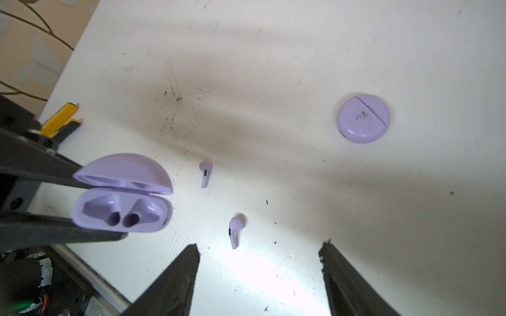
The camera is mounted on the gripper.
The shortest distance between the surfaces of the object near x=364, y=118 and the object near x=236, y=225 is 14.2 cm.
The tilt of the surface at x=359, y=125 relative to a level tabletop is 9°.
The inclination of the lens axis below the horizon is 68°.
